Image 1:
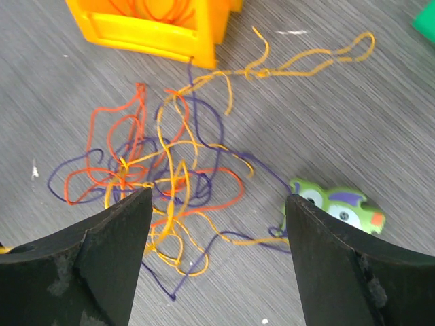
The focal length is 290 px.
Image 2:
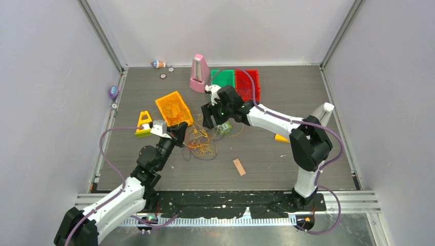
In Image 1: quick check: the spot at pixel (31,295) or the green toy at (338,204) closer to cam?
spot at pixel (31,295)
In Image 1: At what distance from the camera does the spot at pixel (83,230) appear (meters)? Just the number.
0.091
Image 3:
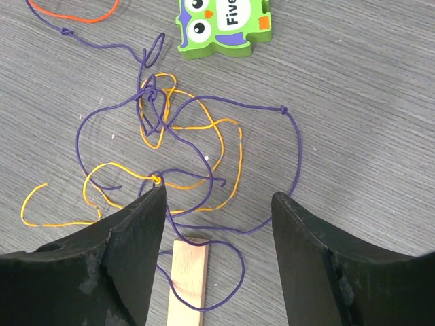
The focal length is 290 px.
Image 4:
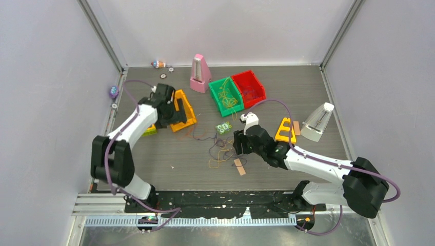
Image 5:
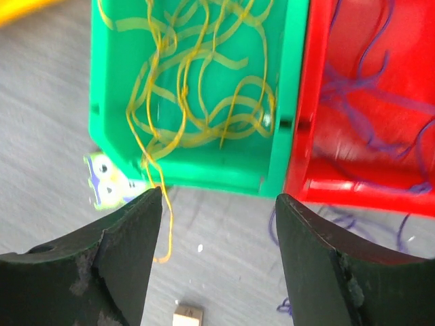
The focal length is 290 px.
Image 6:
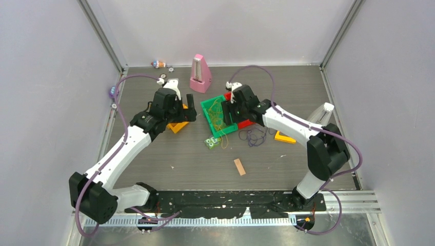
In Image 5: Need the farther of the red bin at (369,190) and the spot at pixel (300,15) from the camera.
red bin at (369,190)
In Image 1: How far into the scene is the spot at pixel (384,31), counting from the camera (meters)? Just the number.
0.208
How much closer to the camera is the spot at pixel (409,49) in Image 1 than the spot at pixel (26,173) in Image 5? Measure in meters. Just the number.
0.086
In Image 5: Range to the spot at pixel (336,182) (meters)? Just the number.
0.188
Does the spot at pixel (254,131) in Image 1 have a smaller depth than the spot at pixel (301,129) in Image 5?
no
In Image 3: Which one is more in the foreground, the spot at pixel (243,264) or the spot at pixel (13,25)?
spot at pixel (243,264)
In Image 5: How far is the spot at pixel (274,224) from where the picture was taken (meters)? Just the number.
0.248
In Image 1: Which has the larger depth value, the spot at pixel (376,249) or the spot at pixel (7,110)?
spot at pixel (7,110)
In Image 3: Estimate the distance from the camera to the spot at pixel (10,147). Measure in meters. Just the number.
0.262
